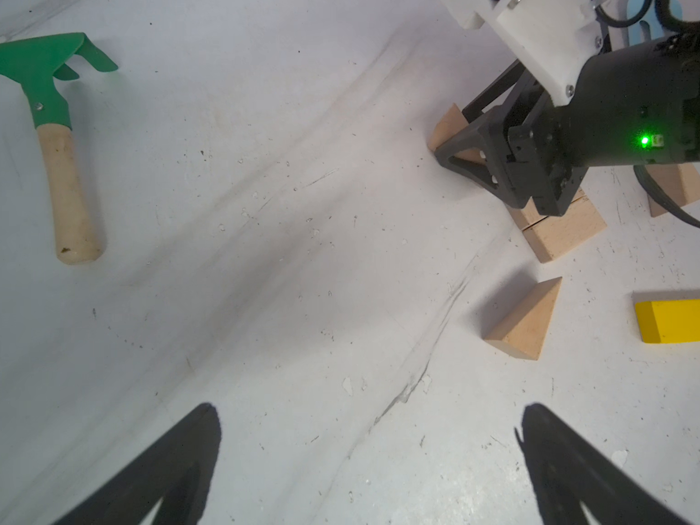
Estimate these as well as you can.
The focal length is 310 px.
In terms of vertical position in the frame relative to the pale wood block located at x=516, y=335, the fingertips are further down.
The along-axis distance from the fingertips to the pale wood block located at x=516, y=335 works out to 9.4 cm.
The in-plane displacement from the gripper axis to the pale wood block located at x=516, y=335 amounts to 9.4 cm to the right and 5.3 cm down.
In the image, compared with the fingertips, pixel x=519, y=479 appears lower.
